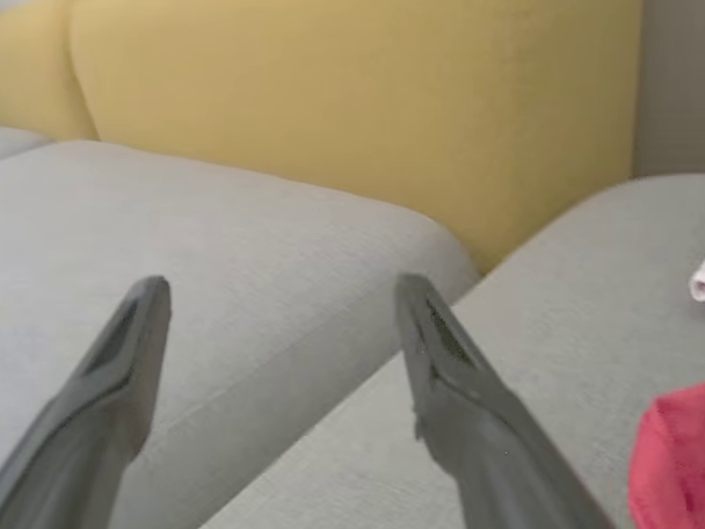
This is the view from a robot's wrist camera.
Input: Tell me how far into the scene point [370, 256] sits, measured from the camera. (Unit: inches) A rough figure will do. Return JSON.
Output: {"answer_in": 22}
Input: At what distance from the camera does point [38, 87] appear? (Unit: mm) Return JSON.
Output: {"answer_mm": 1422}
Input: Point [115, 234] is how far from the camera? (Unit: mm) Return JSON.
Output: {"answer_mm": 631}
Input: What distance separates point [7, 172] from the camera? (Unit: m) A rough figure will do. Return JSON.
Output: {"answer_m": 1.02}
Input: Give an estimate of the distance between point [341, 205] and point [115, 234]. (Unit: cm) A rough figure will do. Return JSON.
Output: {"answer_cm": 26}
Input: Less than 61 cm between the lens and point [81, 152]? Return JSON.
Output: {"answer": false}
